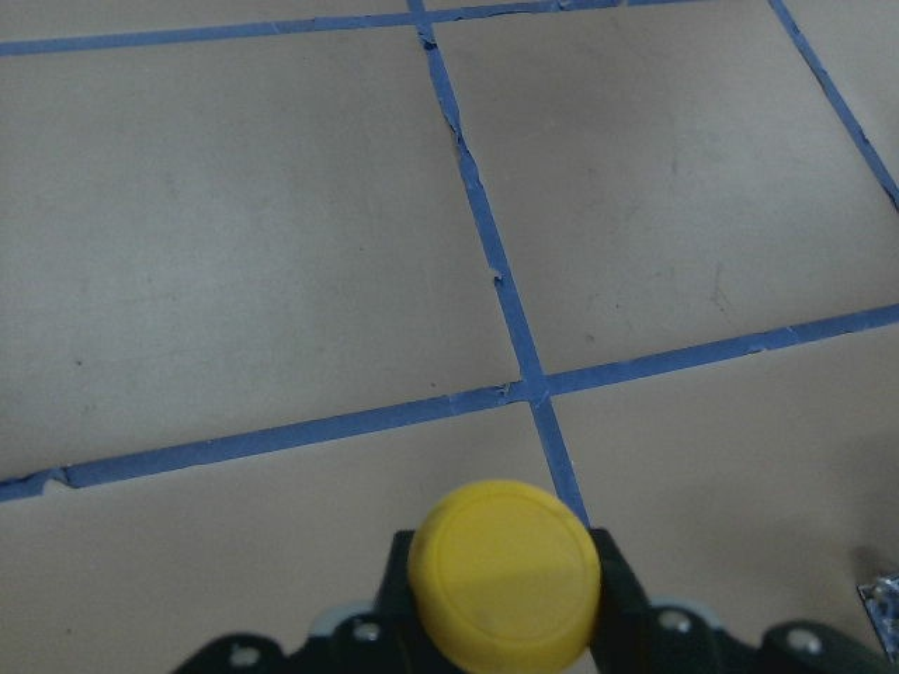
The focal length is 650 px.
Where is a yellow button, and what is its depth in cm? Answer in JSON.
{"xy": [503, 560], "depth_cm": 13.2}
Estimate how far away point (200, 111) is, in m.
0.34
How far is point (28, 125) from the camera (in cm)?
32.9
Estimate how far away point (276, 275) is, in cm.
30.8
